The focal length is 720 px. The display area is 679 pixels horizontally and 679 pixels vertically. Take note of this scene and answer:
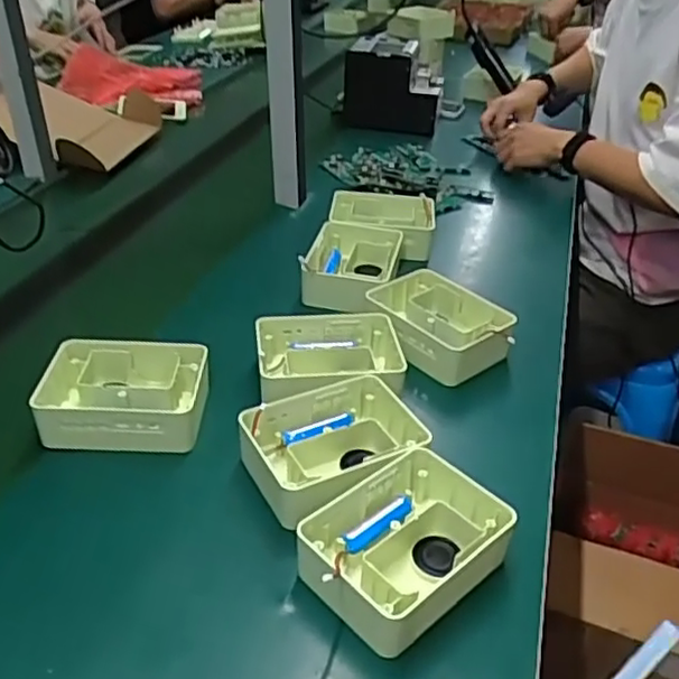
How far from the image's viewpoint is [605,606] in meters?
1.08

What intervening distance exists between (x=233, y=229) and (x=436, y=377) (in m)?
0.48

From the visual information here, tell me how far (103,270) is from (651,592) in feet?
3.11

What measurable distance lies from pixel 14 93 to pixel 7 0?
0.14 meters

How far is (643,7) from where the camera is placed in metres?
1.11

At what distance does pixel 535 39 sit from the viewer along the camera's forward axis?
78.82 inches

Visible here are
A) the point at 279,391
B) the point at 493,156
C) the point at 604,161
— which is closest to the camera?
the point at 279,391

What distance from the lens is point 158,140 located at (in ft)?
4.62

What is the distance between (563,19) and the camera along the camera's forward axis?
209.2 centimetres

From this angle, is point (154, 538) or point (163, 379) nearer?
point (154, 538)

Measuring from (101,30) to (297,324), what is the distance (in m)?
1.54

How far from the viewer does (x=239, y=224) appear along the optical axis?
3.670 ft

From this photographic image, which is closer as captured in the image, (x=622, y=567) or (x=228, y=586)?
(x=228, y=586)

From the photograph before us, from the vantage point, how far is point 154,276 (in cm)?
104.6

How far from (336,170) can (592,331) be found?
50.8cm

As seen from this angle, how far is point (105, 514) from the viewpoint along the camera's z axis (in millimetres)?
583

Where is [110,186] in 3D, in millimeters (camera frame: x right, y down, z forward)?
(-393, -263, 1238)

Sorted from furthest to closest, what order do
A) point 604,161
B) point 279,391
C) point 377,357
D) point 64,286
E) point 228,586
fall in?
point 604,161 → point 64,286 → point 377,357 → point 279,391 → point 228,586

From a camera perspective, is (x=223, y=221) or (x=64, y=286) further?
(x=223, y=221)

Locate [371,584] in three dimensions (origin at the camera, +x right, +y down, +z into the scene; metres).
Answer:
(0.023, 0.176, 0.519)

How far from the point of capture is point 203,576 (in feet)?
1.81

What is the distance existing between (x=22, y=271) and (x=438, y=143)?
77.4cm

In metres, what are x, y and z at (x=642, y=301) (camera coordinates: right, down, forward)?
(0.512, -0.063, 1.219)
